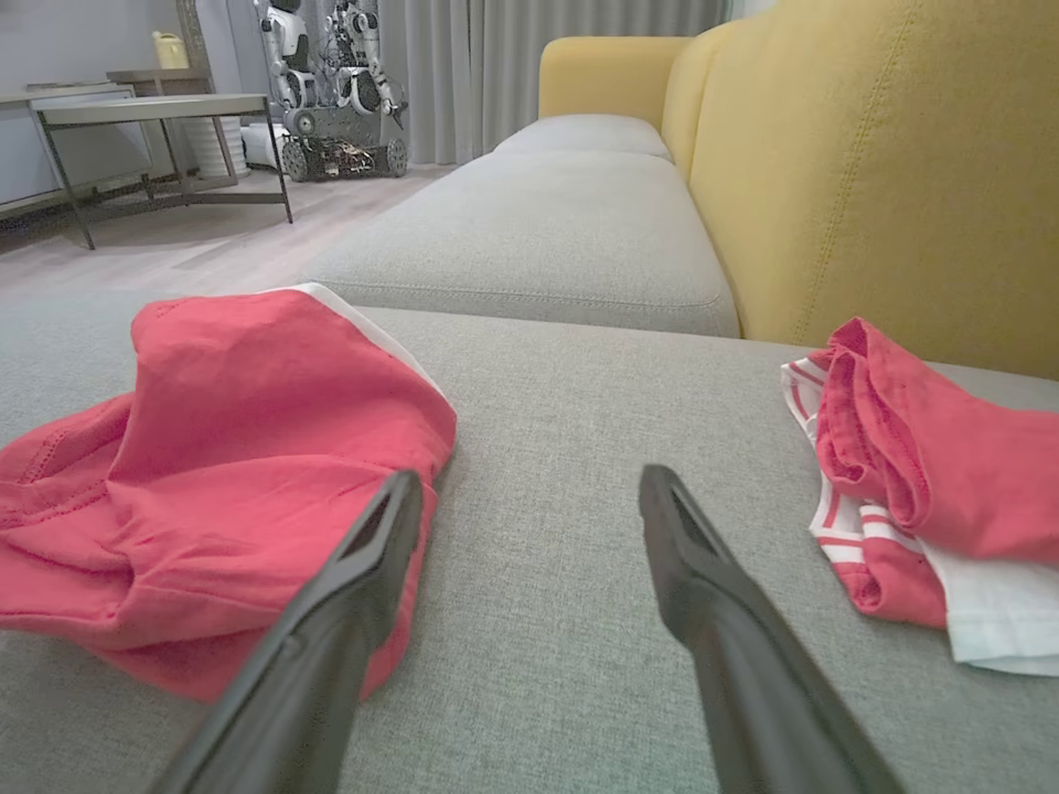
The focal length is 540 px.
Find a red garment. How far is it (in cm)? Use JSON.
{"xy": [137, 533], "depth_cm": 16.4}
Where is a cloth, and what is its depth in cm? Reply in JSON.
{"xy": [990, 505], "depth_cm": 20.3}
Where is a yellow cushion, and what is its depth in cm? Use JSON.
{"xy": [950, 152], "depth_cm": 42.6}
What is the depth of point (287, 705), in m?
0.061
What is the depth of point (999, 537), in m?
0.195
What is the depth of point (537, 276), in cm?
62.6
